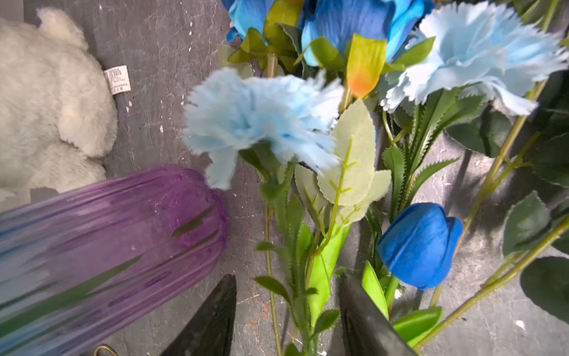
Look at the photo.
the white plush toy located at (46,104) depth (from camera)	7.4in.
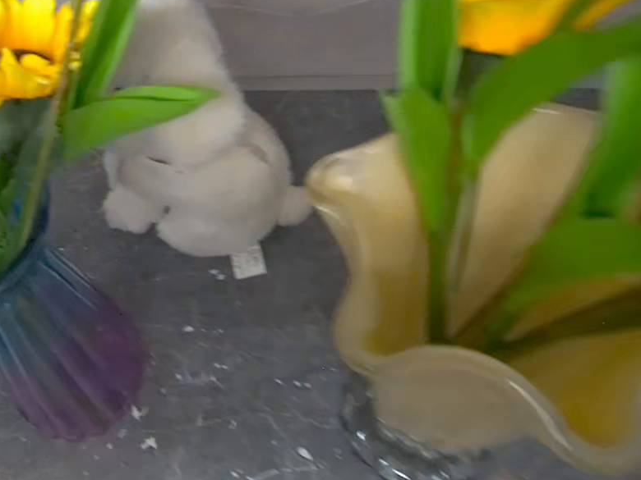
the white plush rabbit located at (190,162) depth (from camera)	13.5in.
